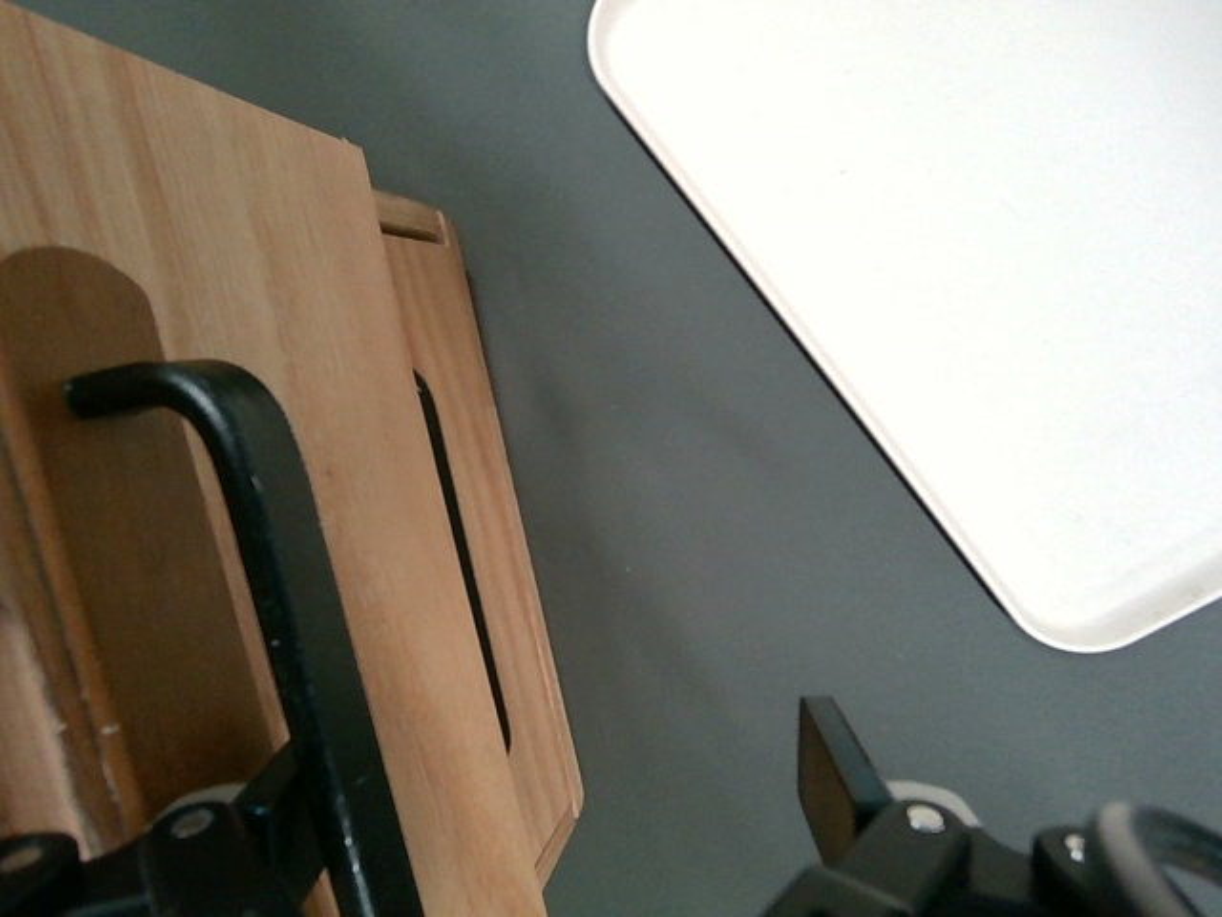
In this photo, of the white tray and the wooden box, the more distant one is the white tray.
